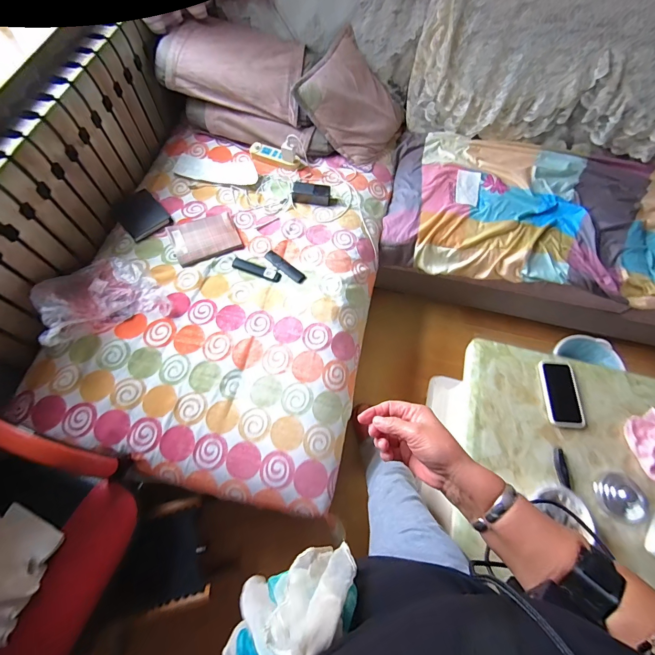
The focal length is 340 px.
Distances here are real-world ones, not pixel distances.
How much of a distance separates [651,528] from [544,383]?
36.1 centimetres

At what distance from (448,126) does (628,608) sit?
1.42 meters

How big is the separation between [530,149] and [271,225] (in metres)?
1.00

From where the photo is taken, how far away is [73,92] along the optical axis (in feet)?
3.04

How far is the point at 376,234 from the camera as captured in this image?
3.810ft

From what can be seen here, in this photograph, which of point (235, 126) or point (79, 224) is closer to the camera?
point (79, 224)

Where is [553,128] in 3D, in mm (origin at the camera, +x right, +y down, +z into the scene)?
(816, -721, 1227)

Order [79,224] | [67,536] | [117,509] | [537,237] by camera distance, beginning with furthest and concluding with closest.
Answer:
1. [537,237]
2. [79,224]
3. [117,509]
4. [67,536]

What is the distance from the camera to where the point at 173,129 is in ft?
4.29

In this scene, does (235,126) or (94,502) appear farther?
(235,126)

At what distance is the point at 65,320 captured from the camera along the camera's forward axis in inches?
33.67

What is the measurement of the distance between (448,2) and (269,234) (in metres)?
0.91

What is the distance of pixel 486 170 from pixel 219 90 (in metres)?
0.98

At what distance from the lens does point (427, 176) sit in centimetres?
122.6

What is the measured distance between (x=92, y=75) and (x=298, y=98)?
59.8 cm

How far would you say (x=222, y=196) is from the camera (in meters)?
1.16

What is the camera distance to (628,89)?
1.10 metres

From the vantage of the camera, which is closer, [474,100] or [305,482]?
[305,482]

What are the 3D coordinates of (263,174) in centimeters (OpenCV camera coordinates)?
(-22.7, -54.8, 121.1)

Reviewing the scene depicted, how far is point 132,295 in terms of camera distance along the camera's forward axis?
0.96 m

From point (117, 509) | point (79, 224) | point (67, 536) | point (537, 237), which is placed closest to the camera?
point (67, 536)

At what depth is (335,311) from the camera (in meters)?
1.00

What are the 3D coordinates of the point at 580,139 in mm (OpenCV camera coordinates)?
(914, -681, 1227)
